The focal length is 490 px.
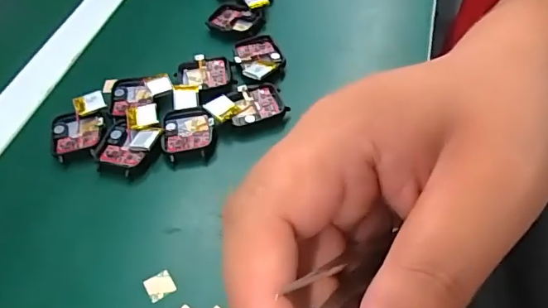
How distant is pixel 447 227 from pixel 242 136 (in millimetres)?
236

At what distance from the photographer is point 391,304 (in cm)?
12.5

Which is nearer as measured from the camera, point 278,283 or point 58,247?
point 278,283

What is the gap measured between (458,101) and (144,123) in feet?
0.851

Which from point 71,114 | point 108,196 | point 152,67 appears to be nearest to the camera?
point 108,196

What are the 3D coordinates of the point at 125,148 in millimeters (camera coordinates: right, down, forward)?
(-106, -4, 347)

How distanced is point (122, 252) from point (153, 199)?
1.62 inches

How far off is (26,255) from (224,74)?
0.192 meters

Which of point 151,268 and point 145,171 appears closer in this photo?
point 151,268

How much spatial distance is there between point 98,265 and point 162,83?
0.148m

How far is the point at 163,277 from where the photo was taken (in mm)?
289

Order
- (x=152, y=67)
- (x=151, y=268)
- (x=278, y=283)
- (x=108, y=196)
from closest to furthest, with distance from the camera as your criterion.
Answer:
(x=278, y=283)
(x=151, y=268)
(x=108, y=196)
(x=152, y=67)

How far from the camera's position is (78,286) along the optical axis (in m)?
0.289

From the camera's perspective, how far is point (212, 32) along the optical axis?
430 mm

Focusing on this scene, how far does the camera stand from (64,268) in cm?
29.7

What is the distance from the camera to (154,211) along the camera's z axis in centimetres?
32.1

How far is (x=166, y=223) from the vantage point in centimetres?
31.5

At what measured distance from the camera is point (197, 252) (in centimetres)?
30.2

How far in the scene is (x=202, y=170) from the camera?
34.1cm

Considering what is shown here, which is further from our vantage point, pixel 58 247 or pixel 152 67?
pixel 152 67

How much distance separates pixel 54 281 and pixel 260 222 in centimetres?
22.2

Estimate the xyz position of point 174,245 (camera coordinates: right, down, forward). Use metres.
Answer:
(-0.062, 0.057, 0.304)

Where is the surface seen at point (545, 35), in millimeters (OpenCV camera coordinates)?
(110, -48, 197)
